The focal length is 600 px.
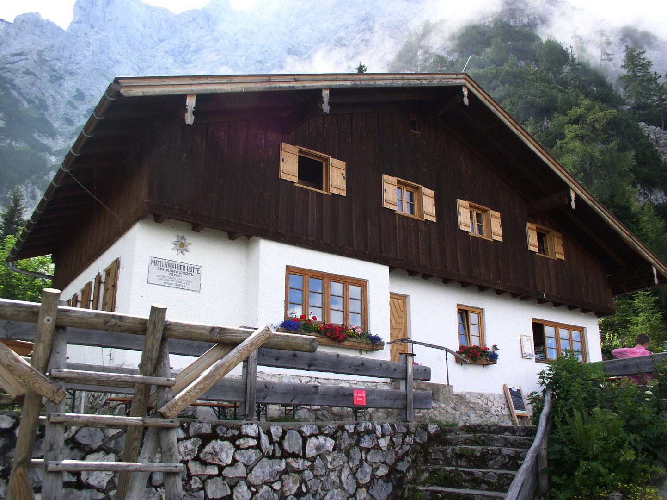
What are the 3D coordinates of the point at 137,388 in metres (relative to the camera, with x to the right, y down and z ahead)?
(-1.48, 1.05, 4.57)

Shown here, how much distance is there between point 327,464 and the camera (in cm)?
729

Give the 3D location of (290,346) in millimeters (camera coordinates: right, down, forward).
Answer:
(-376, 853, 5332)

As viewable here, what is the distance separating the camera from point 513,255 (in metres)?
15.1

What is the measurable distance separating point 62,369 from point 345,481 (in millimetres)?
4217

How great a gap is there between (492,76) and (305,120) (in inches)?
2502

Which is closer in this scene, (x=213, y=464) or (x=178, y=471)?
(x=178, y=471)

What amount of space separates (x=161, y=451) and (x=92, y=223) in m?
9.41

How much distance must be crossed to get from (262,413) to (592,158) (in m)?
40.1

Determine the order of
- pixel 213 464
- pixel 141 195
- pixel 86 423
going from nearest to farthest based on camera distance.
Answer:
pixel 86 423
pixel 213 464
pixel 141 195

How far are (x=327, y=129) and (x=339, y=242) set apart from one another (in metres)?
2.49

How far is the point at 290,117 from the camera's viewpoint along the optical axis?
37.9 feet

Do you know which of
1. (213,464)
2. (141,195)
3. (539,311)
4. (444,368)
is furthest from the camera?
(539,311)

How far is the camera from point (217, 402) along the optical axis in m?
9.19

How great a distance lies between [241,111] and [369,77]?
2762 mm

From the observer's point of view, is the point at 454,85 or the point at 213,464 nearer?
the point at 213,464

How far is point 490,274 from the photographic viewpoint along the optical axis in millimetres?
14289

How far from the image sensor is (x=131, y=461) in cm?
454

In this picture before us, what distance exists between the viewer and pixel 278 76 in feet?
33.6

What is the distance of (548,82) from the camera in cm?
6219

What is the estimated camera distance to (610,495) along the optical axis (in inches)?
278

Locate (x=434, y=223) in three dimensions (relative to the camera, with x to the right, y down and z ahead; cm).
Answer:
(229, -59, 1361)

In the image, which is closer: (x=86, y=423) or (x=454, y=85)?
(x=86, y=423)
